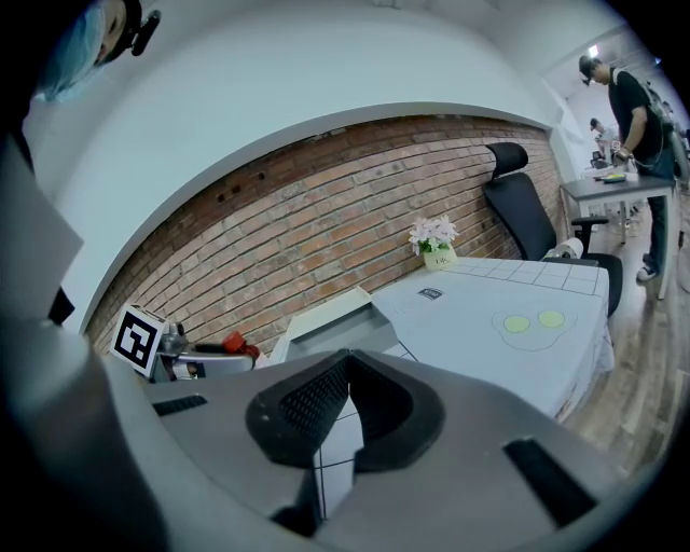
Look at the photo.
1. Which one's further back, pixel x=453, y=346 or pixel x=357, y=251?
Pixel x=357, y=251
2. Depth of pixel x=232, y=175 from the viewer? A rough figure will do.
Around 539 mm
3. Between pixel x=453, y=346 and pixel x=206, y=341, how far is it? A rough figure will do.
Around 948 mm
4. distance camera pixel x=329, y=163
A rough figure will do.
Around 591 mm
